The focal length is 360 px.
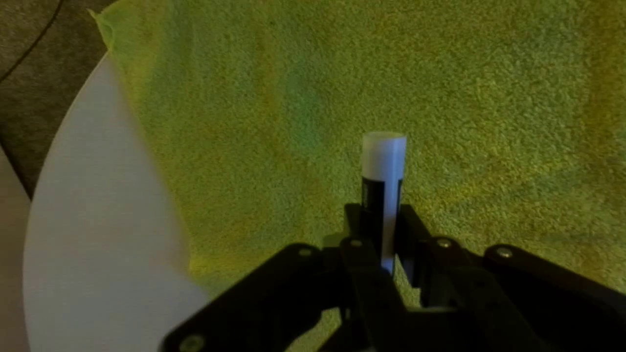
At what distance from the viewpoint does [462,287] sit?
9.6 cm

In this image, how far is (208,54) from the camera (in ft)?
0.798

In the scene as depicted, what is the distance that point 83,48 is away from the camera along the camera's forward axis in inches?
49.82

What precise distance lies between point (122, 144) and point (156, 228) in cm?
8.3

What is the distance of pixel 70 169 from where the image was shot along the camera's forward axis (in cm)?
34.1

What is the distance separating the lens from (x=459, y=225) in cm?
23.2

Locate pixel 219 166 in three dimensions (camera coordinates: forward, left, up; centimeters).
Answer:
(28.1, 7.5, 0.9)

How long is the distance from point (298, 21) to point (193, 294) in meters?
0.276

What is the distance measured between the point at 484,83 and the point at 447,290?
13.6 centimetres

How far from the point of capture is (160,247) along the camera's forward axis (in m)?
0.345

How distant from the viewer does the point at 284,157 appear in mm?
257

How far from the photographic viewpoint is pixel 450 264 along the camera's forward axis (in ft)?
0.373

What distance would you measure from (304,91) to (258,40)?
4.3cm

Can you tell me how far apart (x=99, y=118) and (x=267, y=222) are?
0.167m

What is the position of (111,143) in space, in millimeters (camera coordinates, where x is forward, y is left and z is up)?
(309, 175, 30)

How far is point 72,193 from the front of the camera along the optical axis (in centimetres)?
35.5

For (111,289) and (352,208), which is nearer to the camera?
(352,208)

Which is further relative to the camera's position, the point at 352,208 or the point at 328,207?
the point at 328,207

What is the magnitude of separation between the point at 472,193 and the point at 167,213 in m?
0.252

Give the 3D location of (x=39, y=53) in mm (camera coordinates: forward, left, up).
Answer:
(1338, 1028, 467)

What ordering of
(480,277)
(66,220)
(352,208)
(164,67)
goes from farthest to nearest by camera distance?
(66,220) > (164,67) > (352,208) > (480,277)

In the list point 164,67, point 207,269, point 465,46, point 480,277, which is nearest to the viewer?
point 480,277

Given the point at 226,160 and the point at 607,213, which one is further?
the point at 226,160
